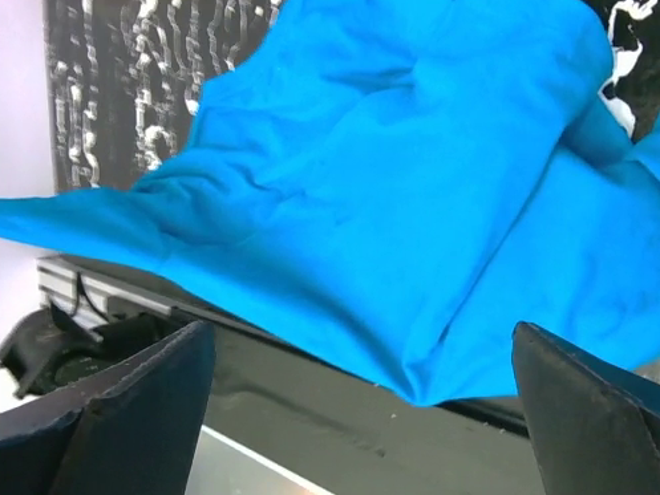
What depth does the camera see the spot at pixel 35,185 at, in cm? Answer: Around 77.9 centimeters.
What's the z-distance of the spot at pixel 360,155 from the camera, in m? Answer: Around 0.383 meters.
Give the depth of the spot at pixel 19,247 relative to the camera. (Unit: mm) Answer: Around 787 millimeters.
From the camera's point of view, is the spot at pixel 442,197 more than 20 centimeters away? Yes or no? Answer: Yes.
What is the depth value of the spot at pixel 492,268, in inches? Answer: Around 12.5 inches.
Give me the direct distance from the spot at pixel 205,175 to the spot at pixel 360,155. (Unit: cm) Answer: Around 17.9 centimeters.
